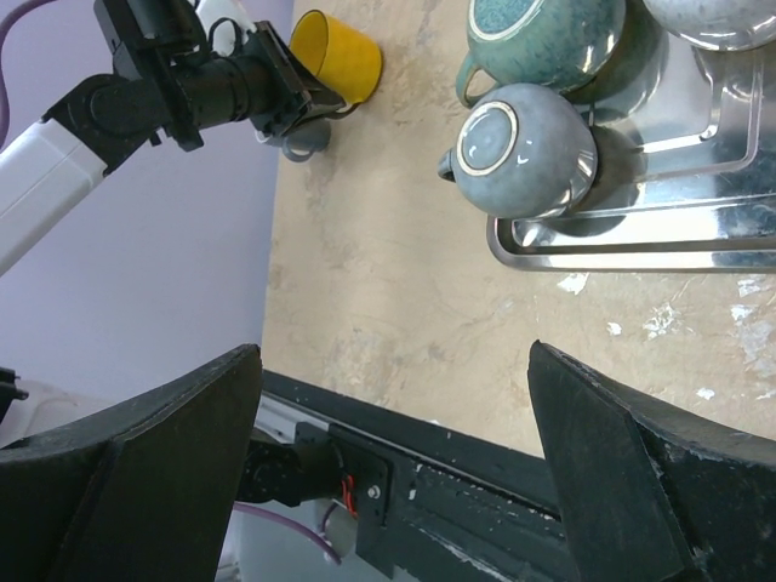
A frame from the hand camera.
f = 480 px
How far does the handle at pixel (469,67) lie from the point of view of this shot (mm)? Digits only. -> 380
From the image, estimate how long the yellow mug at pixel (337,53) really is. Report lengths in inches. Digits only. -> 4.6
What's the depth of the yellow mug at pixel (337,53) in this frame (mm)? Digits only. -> 533
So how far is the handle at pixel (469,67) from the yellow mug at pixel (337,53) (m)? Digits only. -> 0.217
